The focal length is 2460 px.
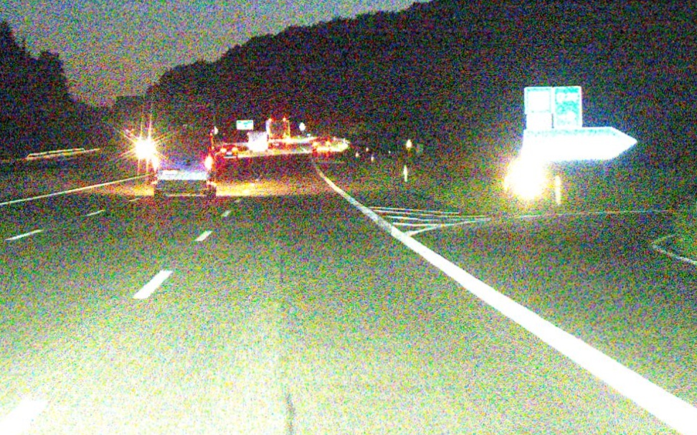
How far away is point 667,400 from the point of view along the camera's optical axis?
15.9 metres

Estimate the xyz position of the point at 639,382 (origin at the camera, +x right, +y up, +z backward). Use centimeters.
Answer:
(202, -114, -1715)

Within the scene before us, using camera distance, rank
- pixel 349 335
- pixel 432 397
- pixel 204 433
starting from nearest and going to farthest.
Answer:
pixel 204 433 → pixel 432 397 → pixel 349 335

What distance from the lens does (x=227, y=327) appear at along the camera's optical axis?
22.1m

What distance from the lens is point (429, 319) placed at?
23505 mm

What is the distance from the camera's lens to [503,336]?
21.3 metres

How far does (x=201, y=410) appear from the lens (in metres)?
14.9

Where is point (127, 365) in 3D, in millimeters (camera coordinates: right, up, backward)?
(-1630, -1081, -18090)

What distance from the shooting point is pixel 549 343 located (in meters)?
20.7

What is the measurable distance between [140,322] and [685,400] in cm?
802

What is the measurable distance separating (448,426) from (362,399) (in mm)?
1545

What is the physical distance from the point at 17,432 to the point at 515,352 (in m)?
6.90

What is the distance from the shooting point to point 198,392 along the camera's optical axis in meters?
16.1

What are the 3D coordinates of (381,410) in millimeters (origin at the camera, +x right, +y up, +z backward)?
(203, -1163, -14958)

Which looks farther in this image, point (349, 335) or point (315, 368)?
point (349, 335)

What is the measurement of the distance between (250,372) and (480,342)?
3577 mm

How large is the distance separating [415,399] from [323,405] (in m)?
0.71

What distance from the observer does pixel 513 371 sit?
17804 mm

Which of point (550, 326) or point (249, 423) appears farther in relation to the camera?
point (550, 326)

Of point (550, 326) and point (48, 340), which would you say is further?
point (550, 326)

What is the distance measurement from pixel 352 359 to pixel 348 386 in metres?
2.27

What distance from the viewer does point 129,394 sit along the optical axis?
1592 cm

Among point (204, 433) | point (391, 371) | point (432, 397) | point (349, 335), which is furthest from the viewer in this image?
point (349, 335)
